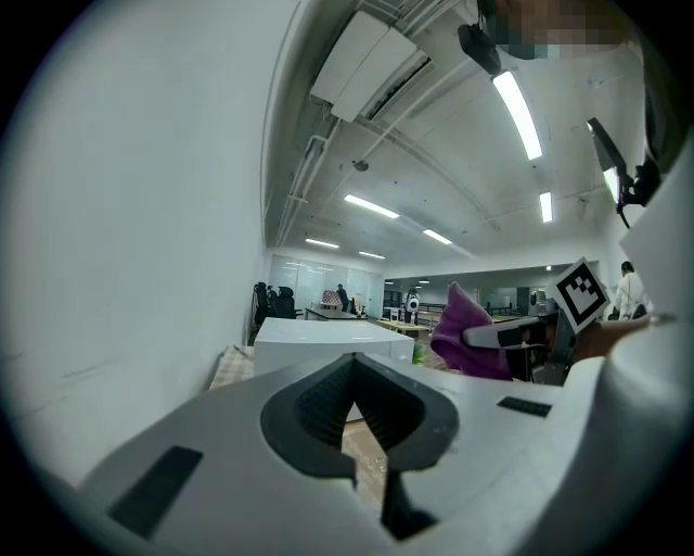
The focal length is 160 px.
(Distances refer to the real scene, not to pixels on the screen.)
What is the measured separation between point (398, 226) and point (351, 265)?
6.896 ft

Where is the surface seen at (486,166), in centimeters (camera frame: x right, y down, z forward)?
(236.3, -188.1, 201.7)

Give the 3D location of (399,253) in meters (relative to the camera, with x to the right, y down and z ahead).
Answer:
(1.928, -0.843, 6.120)

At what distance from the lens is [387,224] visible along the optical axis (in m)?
5.10

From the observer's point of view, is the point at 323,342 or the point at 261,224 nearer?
the point at 323,342

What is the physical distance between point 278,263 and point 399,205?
4.13 metres

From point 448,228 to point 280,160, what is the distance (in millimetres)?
4913

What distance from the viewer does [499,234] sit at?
3.93 metres

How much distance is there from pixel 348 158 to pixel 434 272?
4419 millimetres

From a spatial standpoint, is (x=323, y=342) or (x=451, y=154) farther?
(x=451, y=154)

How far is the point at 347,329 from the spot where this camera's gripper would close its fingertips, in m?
0.47

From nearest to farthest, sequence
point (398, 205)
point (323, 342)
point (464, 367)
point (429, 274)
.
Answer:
point (464, 367) → point (323, 342) → point (398, 205) → point (429, 274)

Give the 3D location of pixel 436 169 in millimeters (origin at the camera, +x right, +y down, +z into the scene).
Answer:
(1503, -1826, 2350)

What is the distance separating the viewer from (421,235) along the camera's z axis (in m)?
5.33

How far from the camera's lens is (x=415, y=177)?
2931 millimetres

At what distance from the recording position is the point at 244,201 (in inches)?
41.84

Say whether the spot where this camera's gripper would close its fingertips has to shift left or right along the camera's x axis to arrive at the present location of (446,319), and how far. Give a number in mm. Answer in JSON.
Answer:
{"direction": "right", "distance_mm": 130}

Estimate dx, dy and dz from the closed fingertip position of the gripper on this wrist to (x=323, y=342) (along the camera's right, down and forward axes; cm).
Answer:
(-7.0, 10.9, 26.7)

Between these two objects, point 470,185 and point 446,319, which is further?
point 470,185

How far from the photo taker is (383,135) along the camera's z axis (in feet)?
5.14

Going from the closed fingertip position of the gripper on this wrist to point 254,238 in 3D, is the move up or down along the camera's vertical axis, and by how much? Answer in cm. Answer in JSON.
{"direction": "up", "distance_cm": 58.2}

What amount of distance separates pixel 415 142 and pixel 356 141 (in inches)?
37.93

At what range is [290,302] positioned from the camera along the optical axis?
2.39 m

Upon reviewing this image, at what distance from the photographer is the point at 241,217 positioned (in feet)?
3.63

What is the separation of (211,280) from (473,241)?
20.895 ft

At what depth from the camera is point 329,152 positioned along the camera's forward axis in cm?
253.9

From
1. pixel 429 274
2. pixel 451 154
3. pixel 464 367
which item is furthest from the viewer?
pixel 429 274
